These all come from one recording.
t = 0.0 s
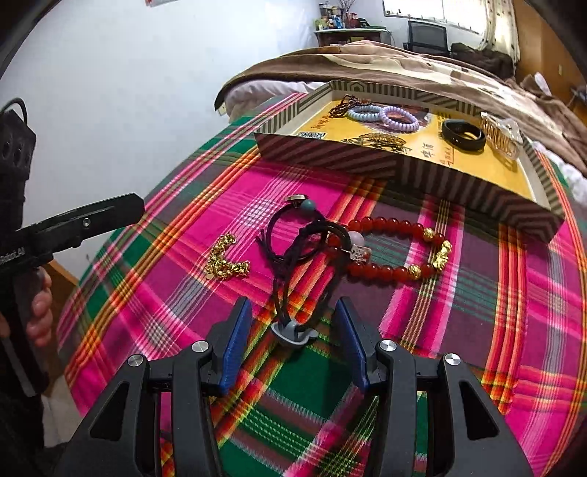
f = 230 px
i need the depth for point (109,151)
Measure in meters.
0.814 meters or so.
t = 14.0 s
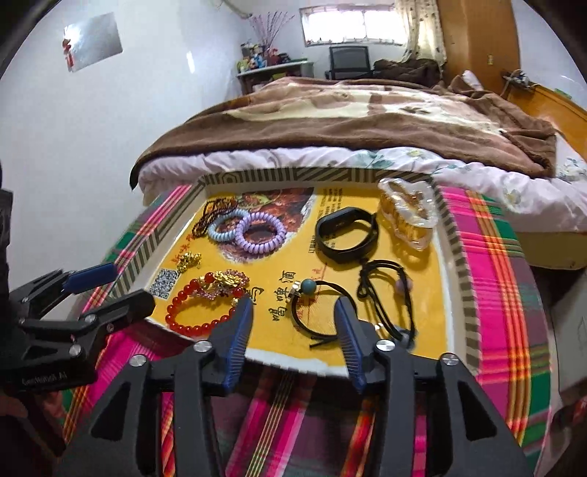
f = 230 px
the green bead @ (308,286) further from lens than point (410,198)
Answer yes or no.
No.
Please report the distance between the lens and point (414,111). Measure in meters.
About 0.704 meters.
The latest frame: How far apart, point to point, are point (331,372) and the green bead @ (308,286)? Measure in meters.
0.069 meters or so.
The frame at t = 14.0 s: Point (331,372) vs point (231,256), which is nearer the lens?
Should be point (331,372).
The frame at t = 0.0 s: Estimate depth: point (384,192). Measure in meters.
It's 0.176 meters away.
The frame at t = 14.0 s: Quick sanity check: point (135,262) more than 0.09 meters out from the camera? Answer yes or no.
Yes.
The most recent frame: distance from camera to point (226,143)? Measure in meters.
Roughly 0.578 meters.
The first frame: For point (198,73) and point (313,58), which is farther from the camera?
Point (198,73) is further away.
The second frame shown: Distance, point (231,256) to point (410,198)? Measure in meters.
The distance is about 0.196 meters.
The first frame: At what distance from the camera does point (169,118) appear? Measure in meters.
1.024 meters, roughly.
